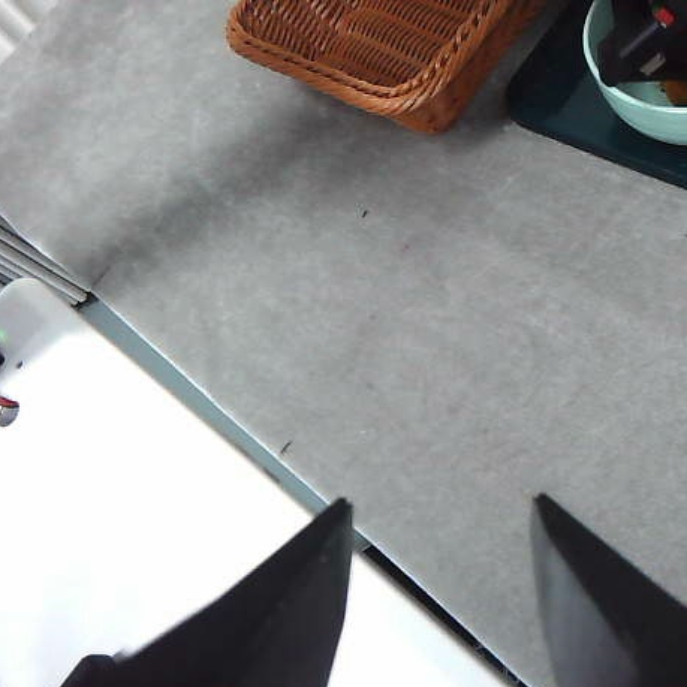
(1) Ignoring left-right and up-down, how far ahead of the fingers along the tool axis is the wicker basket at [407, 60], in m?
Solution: 0.401 m
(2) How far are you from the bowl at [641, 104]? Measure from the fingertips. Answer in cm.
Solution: 27.2 cm
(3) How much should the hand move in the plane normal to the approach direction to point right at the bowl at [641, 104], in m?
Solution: 0.097 m to the right, 0.068 m up
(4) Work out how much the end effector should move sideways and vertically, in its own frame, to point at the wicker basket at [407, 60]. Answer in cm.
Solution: 2.1 cm to the left, 9.4 cm up
